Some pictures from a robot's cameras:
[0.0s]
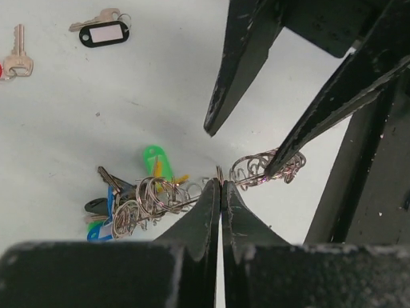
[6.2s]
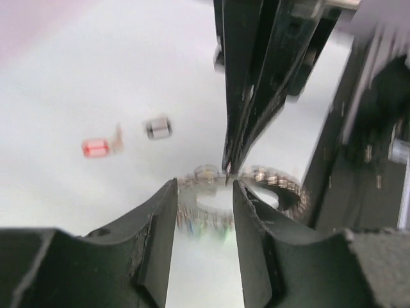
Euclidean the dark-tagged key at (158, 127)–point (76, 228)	9.0 inches
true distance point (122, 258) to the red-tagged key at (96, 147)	18.1 inches
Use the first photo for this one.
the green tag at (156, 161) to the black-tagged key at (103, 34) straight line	5.5 inches
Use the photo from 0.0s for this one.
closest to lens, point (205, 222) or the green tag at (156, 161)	point (205, 222)
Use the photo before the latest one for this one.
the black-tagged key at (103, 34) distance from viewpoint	12.6 inches
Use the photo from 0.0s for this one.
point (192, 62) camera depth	13.0 inches
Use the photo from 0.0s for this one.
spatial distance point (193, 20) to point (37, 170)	8.6 inches
